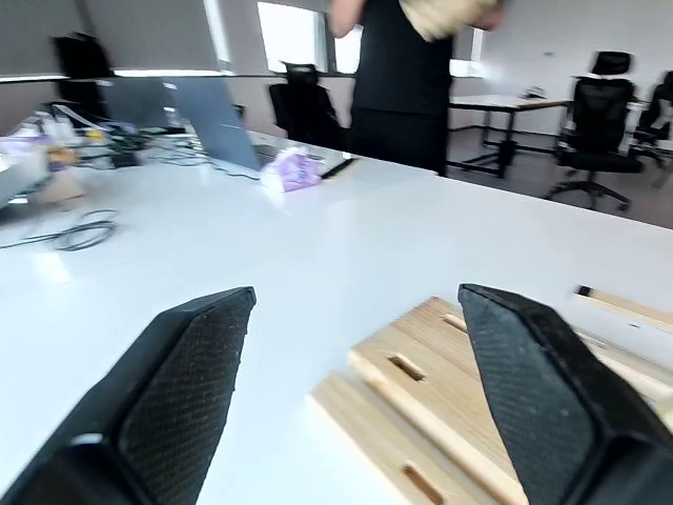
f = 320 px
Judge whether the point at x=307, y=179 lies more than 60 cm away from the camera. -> Yep
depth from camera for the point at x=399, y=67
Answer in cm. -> Its depth is about 100 cm.
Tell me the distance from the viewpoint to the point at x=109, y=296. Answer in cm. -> The camera is 40 cm from the point at x=109, y=296.
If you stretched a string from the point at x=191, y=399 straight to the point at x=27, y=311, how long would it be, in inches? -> That's roughly 18 in.
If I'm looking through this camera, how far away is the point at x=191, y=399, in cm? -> 7 cm or so.
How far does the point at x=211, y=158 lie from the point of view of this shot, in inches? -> Estimated at 41 in.
